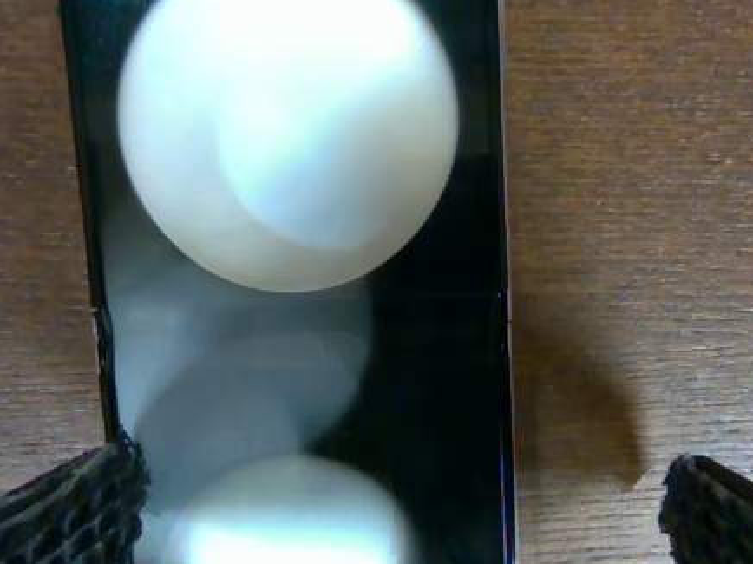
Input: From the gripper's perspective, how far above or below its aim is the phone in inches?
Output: Up by 0.3 inches
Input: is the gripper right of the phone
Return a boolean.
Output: True
